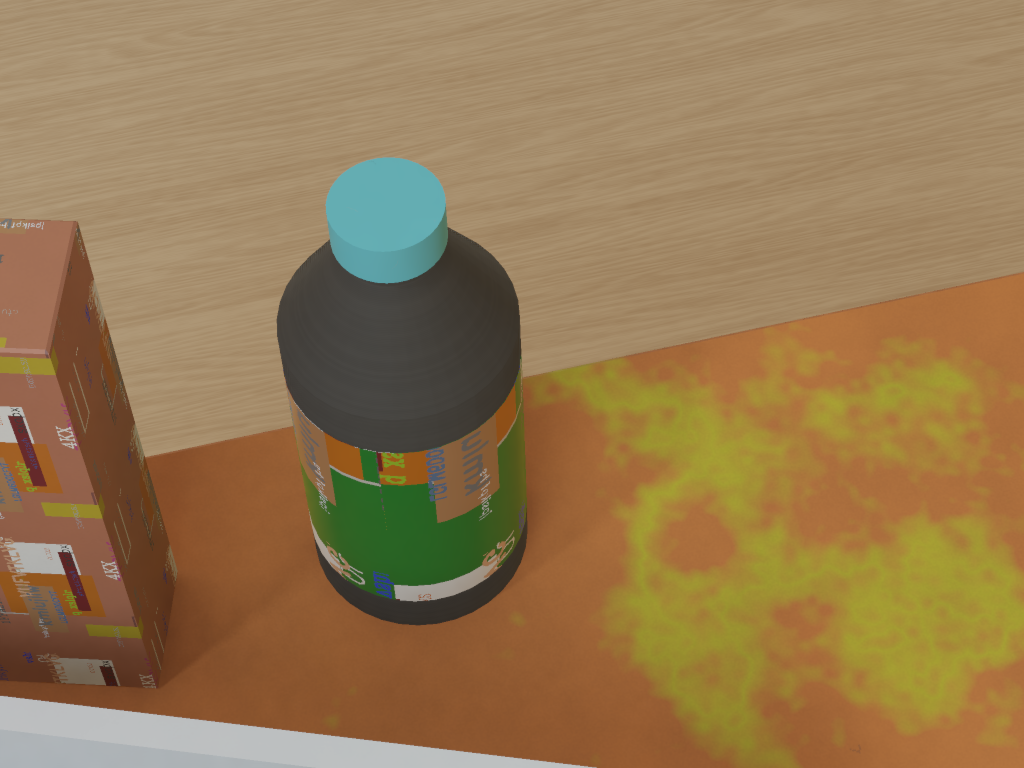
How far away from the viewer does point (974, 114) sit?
1.636 m

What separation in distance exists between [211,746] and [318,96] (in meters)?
1.100

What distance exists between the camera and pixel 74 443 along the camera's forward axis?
58.3cm

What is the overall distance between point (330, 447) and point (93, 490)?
67 millimetres

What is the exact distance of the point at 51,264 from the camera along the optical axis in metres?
0.564

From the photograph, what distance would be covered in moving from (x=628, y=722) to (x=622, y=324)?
0.870m

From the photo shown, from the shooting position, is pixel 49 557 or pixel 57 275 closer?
pixel 57 275

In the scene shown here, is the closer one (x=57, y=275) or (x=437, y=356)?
(x=57, y=275)

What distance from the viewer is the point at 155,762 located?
60.8cm

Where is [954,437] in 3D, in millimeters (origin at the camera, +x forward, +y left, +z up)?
(736, -138, -17)

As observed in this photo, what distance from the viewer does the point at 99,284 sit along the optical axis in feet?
5.154

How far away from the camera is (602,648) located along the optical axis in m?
0.698

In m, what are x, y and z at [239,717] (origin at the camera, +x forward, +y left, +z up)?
(0.688, 0.079, -0.097)

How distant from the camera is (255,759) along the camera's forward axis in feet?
1.963

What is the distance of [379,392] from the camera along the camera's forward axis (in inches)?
23.94

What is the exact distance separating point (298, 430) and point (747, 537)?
0.498 ft

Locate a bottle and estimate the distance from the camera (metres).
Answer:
(406,401), 0.609 metres

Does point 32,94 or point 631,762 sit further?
point 32,94
